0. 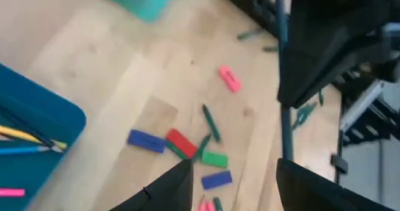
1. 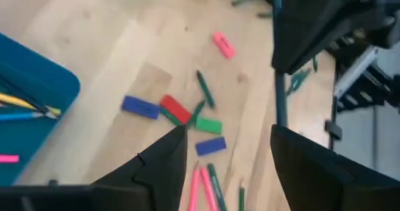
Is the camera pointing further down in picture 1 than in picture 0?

yes

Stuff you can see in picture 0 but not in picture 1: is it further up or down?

up

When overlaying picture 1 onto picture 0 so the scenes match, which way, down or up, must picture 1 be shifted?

down

